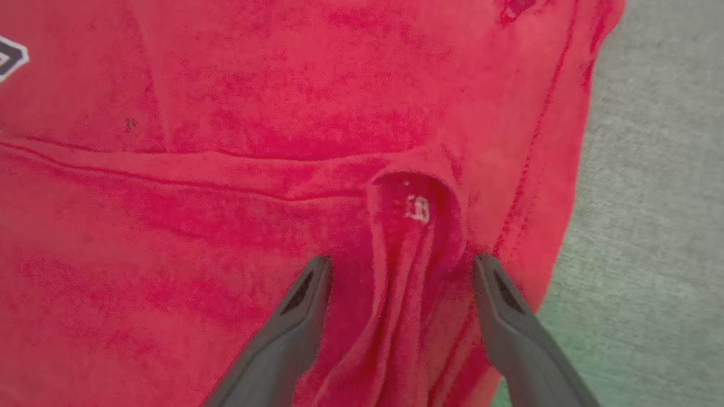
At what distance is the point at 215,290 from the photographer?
4.46 inches

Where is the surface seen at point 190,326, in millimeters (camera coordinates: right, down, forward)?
(-53, 38, 112)

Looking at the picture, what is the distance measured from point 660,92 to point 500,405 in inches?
4.68

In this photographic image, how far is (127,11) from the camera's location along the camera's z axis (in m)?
0.14

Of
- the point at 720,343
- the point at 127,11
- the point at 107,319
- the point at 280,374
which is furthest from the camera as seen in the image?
the point at 127,11

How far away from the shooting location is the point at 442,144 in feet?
0.37

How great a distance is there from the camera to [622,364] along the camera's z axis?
0.10 meters

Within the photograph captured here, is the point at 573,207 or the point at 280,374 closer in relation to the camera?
the point at 280,374

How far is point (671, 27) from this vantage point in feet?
0.39

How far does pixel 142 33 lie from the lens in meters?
0.14

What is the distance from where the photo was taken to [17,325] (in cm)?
12.1

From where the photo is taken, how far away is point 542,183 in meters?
0.11

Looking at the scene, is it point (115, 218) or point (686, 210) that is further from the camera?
point (115, 218)

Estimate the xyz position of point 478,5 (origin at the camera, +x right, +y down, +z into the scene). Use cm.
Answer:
(4.1, -7.0, 12.1)

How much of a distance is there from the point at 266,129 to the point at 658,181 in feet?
0.43

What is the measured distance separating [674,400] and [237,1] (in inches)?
7.72

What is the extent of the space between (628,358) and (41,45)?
0.24m

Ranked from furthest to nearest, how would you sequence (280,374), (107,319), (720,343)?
(107,319) > (720,343) > (280,374)

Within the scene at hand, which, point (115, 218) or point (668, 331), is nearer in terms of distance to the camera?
point (668, 331)

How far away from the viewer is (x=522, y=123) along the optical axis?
10.9cm

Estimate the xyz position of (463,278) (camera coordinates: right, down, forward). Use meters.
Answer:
(0.031, 0.023, 0.105)

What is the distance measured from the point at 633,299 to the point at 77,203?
0.18 m

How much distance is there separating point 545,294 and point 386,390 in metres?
0.06
